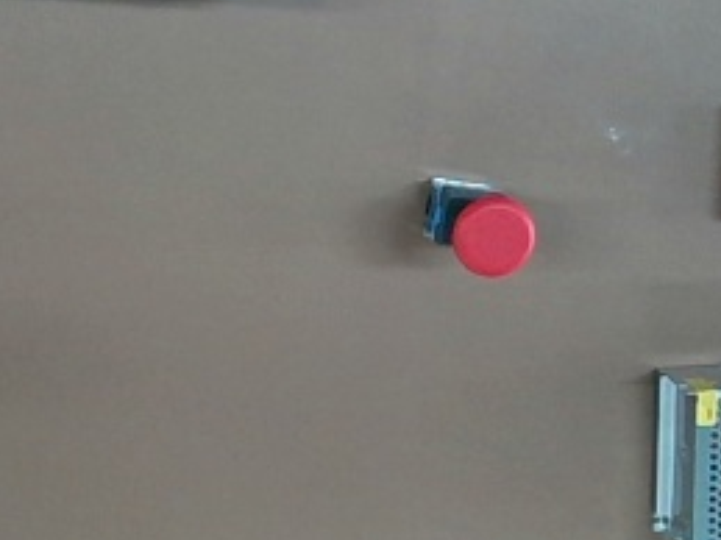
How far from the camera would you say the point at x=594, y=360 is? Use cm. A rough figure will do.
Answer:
62 centimeters
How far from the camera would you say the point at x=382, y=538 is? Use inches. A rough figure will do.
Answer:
25 inches
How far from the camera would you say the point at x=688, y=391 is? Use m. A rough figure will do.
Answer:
0.60 meters
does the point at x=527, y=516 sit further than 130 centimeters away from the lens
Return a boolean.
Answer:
false
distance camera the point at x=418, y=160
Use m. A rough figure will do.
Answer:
0.58 meters
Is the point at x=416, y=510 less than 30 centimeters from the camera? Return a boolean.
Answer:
false
